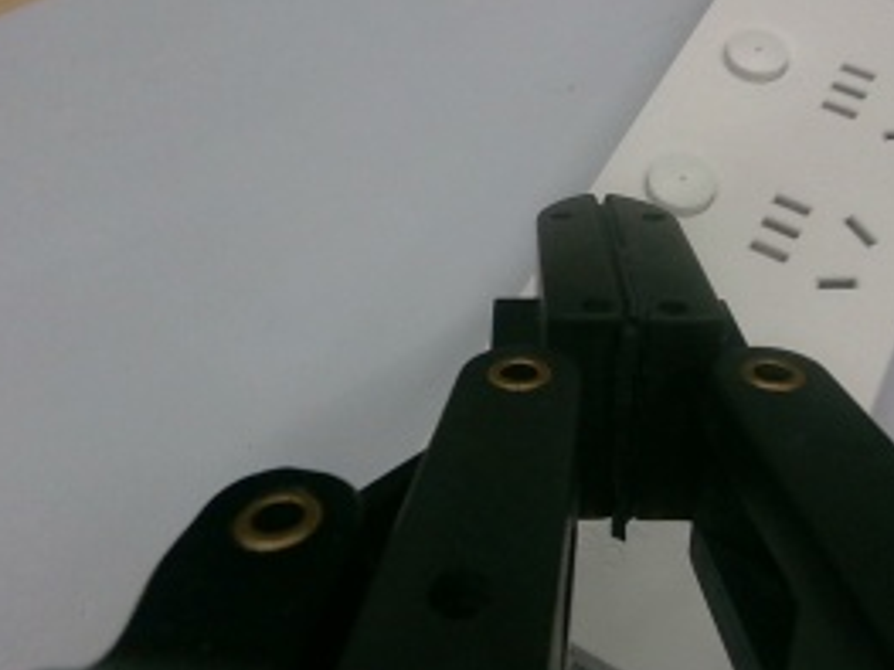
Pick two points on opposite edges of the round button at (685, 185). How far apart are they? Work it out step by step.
Physical span ≈ 1.4 cm
Opposite edges: (647, 185), (715, 185)
Span in pixels = 715 - 647 = 68 px
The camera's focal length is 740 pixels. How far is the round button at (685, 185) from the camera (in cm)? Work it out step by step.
Depth = focal length × physical span / span in pixels = 740 × 1.4 / 68 = 15.2 cm
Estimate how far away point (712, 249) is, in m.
0.148
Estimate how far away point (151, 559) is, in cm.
15.3
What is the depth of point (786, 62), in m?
0.170
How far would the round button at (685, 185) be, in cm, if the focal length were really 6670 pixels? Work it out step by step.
Depth = focal length × physical span / span in pixels = 6670 × 1.4 / 68 = 137.3 cm
